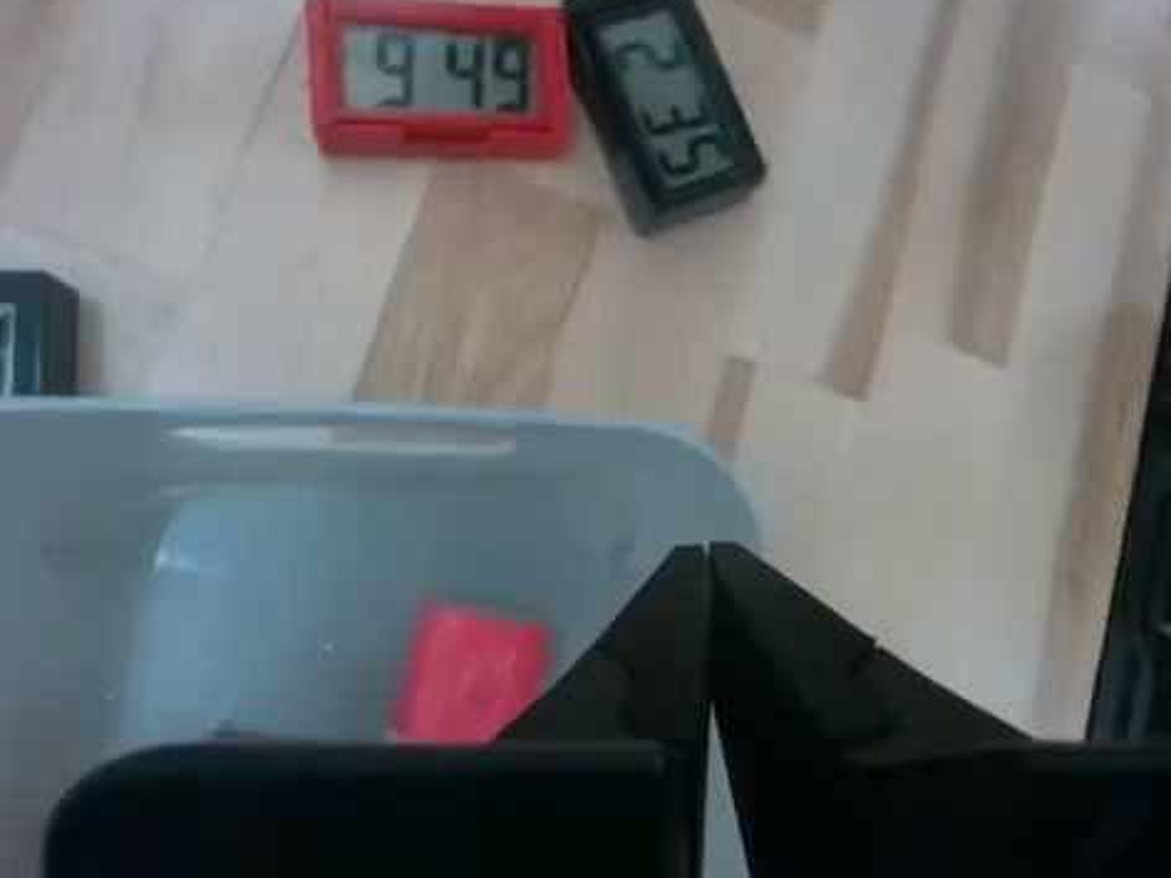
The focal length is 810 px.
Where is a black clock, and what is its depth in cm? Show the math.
Pixel: (653, 88)
Opposite edges: (595, 123), (723, 70)
Size in the image = √((723 − 595)² + (123 − 70)²) = 139 px
Real size ≈ 3.8 cm
Depth = focal length × real size / size in the image = 810 × 3.8 / 139 = 22.1 cm
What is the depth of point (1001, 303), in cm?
25.1
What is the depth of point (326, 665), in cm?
18.9
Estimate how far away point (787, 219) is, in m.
0.23
